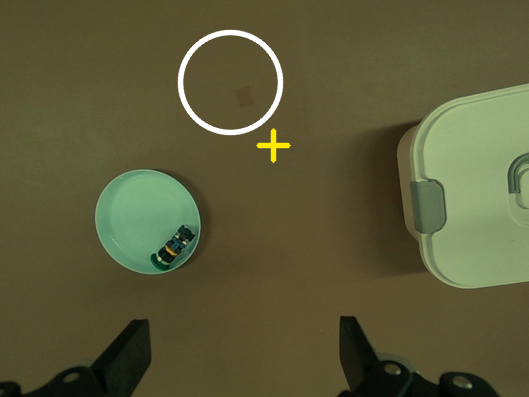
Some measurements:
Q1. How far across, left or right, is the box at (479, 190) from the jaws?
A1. right by 26.4 centimeters

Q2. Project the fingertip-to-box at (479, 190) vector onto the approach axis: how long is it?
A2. roughly 22.2 centimeters

